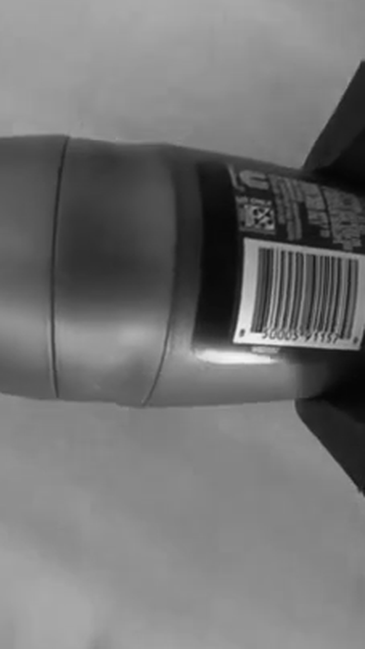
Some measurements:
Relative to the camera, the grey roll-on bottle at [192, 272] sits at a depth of 73 mm.
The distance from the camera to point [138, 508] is 111 mm.
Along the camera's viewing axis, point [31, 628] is 110 mm out.
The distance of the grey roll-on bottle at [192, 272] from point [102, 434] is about 55 mm.
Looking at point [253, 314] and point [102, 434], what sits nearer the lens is point [253, 314].
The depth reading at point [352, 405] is 82 mm.
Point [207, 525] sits 110 mm from the camera.
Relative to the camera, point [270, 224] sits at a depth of 77 mm.
